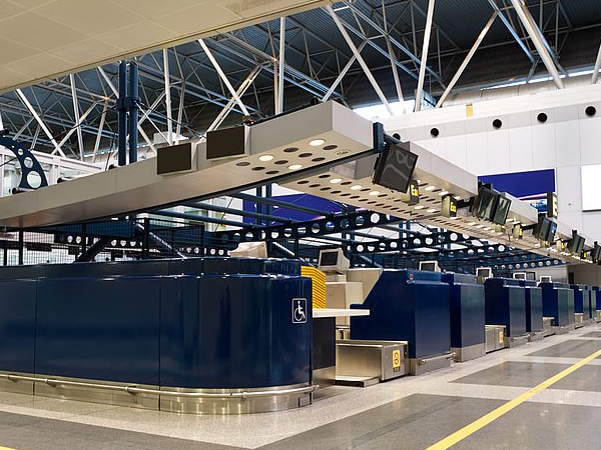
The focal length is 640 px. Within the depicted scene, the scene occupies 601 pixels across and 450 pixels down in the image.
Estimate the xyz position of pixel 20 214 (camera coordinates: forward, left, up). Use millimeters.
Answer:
(10617, 4600, 167)

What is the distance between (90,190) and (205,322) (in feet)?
13.5

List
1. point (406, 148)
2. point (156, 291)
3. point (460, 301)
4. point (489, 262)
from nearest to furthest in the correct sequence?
point (156, 291)
point (406, 148)
point (460, 301)
point (489, 262)

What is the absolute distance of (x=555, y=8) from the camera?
32.6 m

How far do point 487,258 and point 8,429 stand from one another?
31.9 metres

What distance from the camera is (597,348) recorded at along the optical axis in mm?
14000

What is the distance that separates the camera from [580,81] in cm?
3646

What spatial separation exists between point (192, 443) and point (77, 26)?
219 inches

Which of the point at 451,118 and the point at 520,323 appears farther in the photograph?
the point at 451,118

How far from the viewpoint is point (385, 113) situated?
42015mm

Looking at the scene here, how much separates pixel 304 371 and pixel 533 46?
33.3 metres

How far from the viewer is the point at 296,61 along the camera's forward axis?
39040mm

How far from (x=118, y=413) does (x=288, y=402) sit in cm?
171

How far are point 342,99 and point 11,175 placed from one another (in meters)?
23.8

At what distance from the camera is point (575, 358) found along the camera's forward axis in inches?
464

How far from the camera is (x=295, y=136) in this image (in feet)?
24.6

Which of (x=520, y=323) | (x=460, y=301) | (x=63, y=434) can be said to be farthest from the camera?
(x=520, y=323)

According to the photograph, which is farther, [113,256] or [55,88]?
[55,88]

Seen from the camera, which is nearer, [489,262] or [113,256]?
[113,256]

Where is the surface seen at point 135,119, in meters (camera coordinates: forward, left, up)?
(14.95, 3.81, 2.44)

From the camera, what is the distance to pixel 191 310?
21.3 feet

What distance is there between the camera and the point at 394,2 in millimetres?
31241

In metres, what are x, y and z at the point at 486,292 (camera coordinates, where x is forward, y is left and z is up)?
(15.33, -4.54, -1.65)
